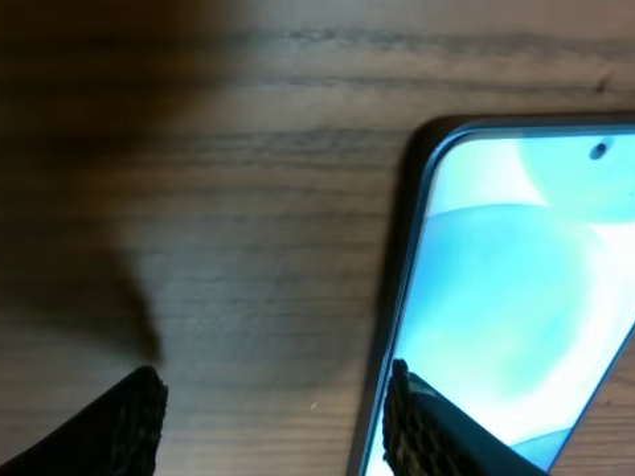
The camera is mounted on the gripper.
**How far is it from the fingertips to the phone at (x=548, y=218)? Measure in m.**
0.071

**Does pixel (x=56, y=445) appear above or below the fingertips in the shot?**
below

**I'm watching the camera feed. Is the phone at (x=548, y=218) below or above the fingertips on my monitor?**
above

